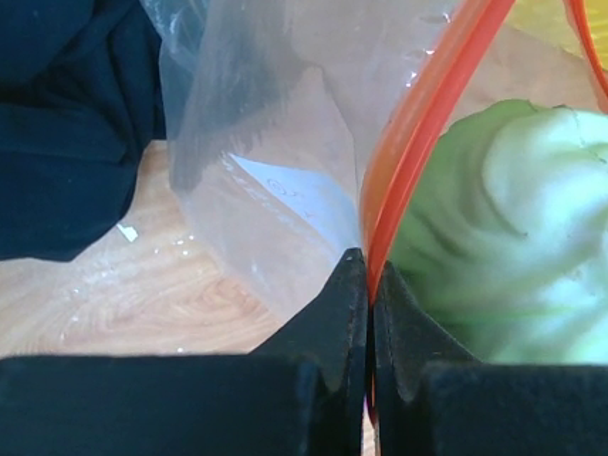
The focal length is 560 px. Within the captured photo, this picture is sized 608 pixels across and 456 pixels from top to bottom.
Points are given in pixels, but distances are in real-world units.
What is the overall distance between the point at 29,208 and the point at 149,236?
89 mm

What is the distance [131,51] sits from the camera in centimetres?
31.3

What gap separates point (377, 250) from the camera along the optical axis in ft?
0.422

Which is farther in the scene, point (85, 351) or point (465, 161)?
point (85, 351)

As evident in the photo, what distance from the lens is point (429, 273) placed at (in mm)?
131

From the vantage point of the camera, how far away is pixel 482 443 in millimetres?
31

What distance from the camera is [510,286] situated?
0.382ft

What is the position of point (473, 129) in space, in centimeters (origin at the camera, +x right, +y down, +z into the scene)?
(4.3, -2.5, 13.7)

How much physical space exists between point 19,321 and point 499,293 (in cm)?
33.8

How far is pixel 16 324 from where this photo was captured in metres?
0.371

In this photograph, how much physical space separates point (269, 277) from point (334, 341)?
287mm

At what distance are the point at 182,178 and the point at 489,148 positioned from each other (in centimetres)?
26.4

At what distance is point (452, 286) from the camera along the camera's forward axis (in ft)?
0.413

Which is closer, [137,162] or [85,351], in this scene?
[137,162]

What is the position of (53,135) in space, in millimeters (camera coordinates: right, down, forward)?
(-118, -44, 275)

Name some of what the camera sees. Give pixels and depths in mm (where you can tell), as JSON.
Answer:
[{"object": "orange-red zipper", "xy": [456, 68]}, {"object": "cabbage", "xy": [563, 239], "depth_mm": 112}, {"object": "clear zip-top bag", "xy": [279, 68]}]

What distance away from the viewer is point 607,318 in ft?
0.353
